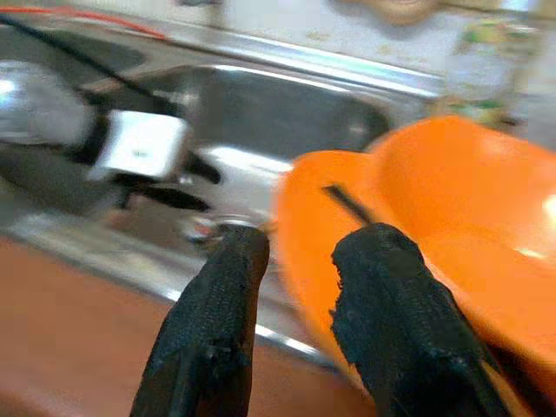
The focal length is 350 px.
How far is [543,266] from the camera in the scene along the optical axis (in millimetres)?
214

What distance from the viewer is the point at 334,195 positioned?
0.829ft

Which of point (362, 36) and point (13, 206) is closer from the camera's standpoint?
point (13, 206)

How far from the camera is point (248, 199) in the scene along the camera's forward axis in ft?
1.699

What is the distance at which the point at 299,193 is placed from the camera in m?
0.239

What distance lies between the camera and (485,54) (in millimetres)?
370

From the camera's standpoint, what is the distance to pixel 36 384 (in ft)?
0.469

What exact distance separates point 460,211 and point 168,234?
0.342 meters

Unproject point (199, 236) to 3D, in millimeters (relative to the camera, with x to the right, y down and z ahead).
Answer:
(-103, 42, 457)

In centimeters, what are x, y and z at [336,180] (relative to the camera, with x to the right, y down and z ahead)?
(4.5, -1.9, 26.5)

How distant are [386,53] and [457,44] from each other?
14.8 centimetres

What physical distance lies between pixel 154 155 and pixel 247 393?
9.01 inches

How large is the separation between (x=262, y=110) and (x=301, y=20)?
0.522 feet

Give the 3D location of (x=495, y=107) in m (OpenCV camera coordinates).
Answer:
(0.246, -0.111, 0.393)

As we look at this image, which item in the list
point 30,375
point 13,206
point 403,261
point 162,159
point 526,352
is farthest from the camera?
point 162,159

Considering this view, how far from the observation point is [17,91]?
233 millimetres

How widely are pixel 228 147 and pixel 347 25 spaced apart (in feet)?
0.860

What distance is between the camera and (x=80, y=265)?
0.190 m

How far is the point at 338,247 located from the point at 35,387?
5.47 inches

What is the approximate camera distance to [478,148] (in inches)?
9.58

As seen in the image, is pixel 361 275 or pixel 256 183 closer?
pixel 361 275

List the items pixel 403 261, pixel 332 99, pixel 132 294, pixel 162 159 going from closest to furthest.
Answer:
pixel 403 261
pixel 132 294
pixel 162 159
pixel 332 99

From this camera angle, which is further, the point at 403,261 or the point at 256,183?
the point at 256,183
